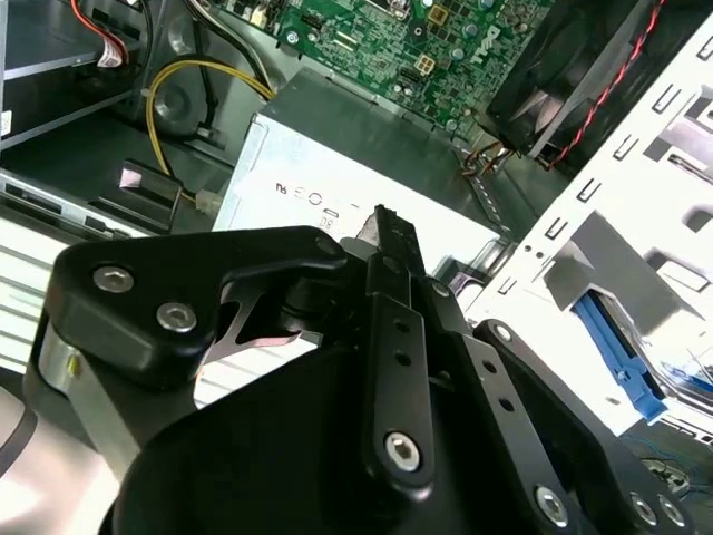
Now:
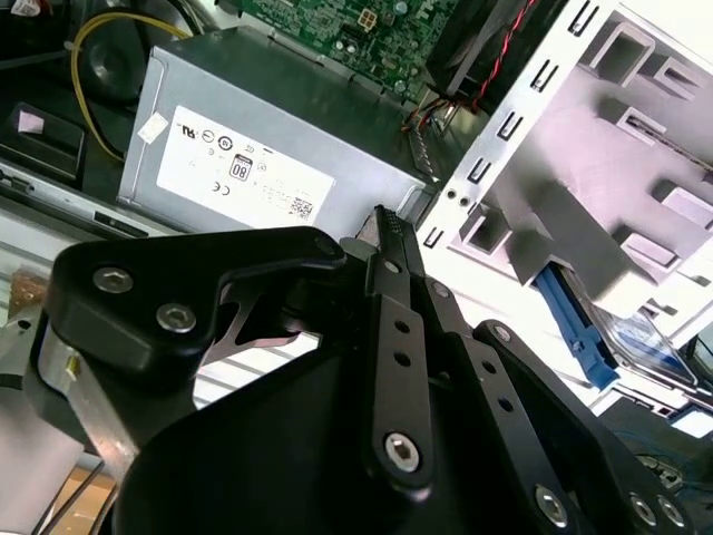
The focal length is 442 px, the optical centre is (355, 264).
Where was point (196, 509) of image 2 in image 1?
on the gripper
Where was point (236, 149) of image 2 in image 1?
[325, 204]
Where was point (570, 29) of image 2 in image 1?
[654, 108]
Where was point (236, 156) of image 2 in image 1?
[324, 210]
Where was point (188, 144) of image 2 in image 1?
[280, 199]
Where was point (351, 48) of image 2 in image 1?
[408, 90]
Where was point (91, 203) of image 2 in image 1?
hidden
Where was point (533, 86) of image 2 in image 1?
[614, 156]
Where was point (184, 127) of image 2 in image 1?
[277, 184]
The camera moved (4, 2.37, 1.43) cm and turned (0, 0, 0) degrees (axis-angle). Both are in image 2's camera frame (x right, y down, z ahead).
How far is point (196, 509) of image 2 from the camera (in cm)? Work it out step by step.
Match in image 1: it moves with the camera, so can't triangulate
Depth ~ 5.2 cm
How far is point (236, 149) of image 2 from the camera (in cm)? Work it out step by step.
Match in image 1: (325, 204)
Lens distortion: small
With the camera's turn undone = (325, 204) rotated by (0, 0, 0) degrees = (325, 204)
Disparity in x = 325 - 236 = 89 px
Pixels from centre = 325 - 355 = -30 px
Depth = (focal length * move right - pixels from centre * move ahead) / disparity = (442 * 4 - (-30) * 1.43) / 89 = (1768 - (-42.9)) / 89 = 1810.9 / 89 = 20.3 cm
